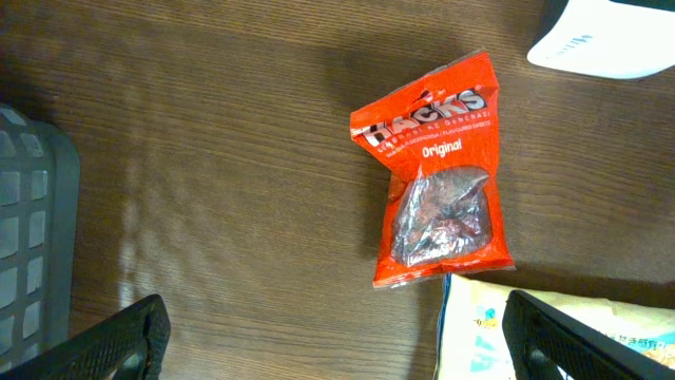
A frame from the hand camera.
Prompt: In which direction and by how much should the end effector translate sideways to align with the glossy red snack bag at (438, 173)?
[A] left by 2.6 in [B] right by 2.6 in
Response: [B]

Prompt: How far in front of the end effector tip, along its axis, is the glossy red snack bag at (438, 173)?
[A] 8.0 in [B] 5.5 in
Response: [B]

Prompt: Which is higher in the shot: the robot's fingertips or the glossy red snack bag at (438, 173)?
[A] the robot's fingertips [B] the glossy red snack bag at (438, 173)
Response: [B]

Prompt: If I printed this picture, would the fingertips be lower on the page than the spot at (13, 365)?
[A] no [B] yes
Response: [A]

